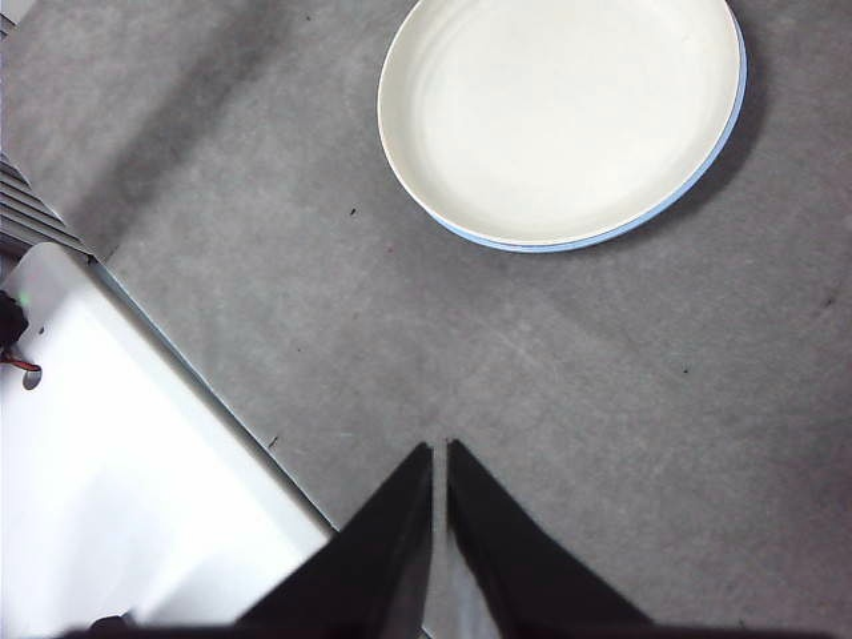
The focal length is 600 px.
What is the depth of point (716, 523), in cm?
27.9
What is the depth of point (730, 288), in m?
0.30
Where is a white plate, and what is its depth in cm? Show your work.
Location: (546, 123)
Endpoints: (380, 125), (732, 125)
Apparent size = 732 - 380 = 352 px
Physical size ≈ 19.7 cm
Depth = focal length · physical size / apparent size = 600 · 19.7 / 352 = 33.6 cm
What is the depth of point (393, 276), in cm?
37.8
